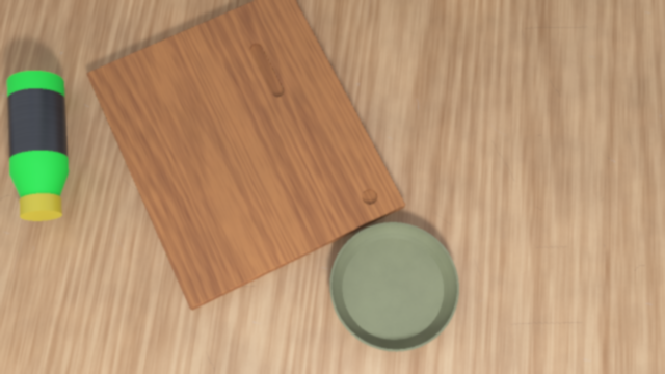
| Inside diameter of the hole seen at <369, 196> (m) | 0.012 |
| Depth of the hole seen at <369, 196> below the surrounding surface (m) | 0.004 |
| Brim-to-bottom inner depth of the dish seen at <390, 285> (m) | 0.013 |
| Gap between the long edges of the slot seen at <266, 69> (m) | 0.010 |
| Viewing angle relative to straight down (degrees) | 16 |
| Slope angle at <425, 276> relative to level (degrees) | 0 |
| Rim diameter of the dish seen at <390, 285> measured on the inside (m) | 0.094 |
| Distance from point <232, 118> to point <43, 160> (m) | 0.146 |
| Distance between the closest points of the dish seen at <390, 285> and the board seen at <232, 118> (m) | 0.007 |
